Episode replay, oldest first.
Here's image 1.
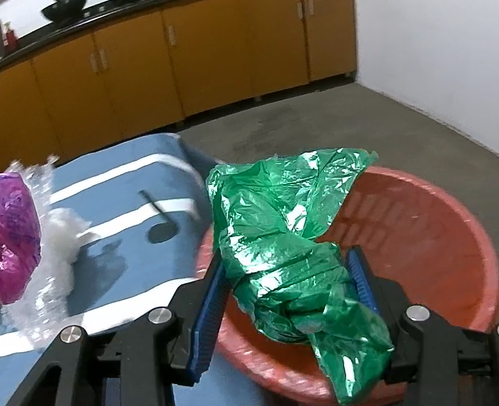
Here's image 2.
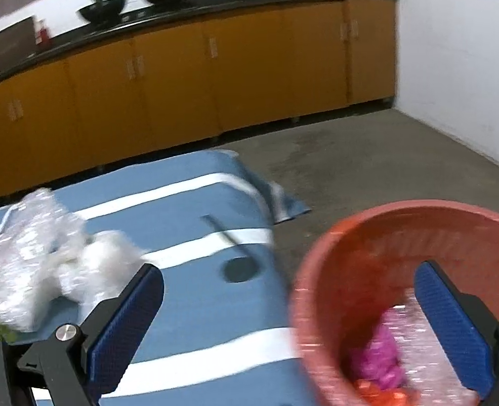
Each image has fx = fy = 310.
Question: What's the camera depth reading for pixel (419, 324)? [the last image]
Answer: About 12.5 in

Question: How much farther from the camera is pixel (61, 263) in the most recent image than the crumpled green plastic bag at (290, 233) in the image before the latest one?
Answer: 6.0 in

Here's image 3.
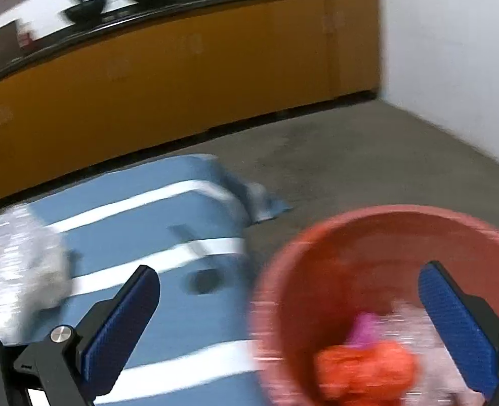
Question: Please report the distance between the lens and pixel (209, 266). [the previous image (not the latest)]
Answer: About 11.4 in

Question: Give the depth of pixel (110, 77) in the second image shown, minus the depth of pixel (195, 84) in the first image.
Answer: -8.8 in

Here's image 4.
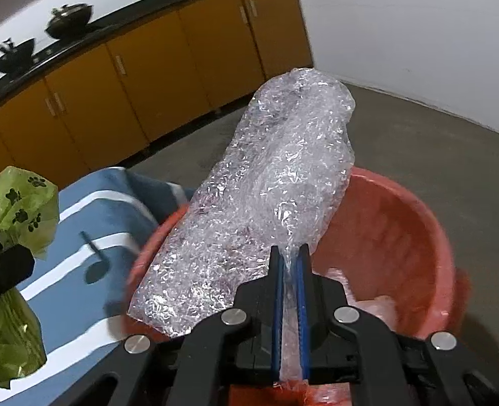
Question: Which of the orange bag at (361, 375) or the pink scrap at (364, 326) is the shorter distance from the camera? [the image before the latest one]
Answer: The orange bag

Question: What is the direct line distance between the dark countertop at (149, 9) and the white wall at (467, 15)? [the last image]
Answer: About 58.0 in

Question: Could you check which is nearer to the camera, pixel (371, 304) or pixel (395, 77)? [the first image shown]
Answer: Pixel (371, 304)

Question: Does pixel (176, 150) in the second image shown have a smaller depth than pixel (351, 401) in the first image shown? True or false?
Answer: False

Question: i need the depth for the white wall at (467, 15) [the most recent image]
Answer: About 31.2 in

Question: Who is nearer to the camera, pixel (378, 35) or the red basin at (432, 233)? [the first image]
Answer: The red basin at (432, 233)

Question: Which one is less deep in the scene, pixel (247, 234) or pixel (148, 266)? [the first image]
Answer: Pixel (247, 234)

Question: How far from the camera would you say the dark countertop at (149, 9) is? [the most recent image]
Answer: About 52.4 in

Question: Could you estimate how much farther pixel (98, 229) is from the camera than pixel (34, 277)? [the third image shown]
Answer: About 5.0 in

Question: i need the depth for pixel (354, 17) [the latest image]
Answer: About 52.6 in

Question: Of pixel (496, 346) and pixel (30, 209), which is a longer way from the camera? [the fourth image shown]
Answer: Pixel (496, 346)

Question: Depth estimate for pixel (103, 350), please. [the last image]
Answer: About 8.8 in

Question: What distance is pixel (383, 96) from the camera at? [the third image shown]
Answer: About 71.4 in

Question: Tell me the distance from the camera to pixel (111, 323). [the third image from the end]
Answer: About 3.0 in

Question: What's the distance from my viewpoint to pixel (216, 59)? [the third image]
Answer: About 58.5 in

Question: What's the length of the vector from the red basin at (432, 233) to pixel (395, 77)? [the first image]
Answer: About 61.9 in

